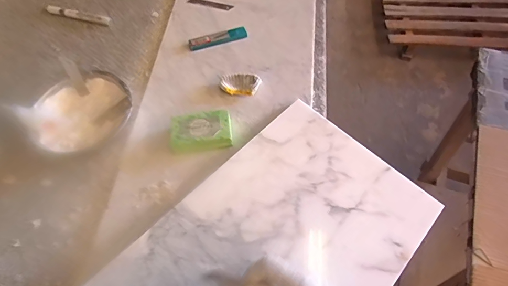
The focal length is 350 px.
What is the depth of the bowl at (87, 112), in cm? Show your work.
Edge pixels: (31, 107), (132, 107)
Real span ~ 16.6 cm
Span in pixels = 132 - 31 = 101 px
Depth = focal length * real span / span in pixels = 350 * 16.6 / 101 = 57.5 cm
